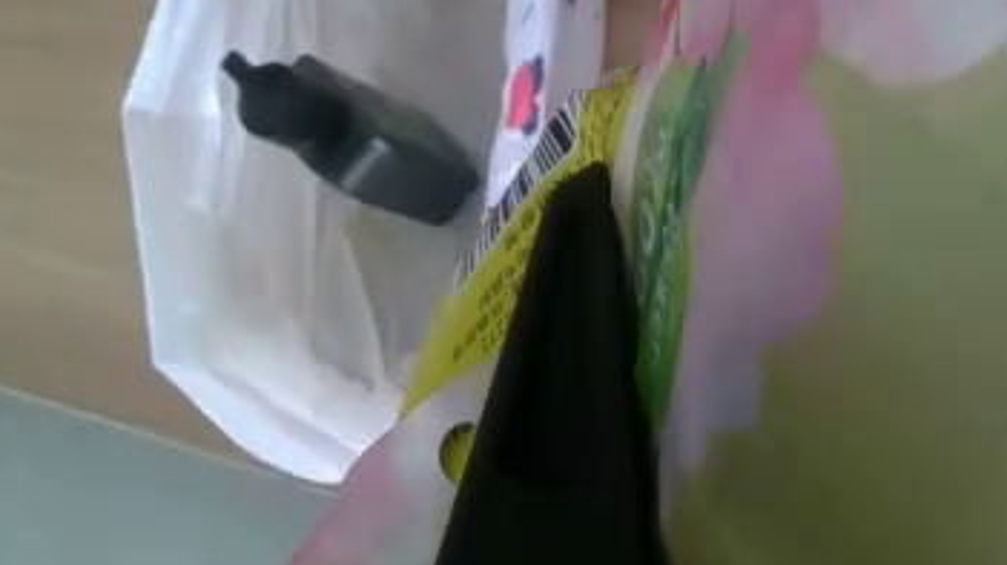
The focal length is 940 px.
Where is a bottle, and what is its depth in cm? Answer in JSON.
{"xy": [368, 141], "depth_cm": 40.3}
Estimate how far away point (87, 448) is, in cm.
140.0
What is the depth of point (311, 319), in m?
0.473
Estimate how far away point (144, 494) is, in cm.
135.3
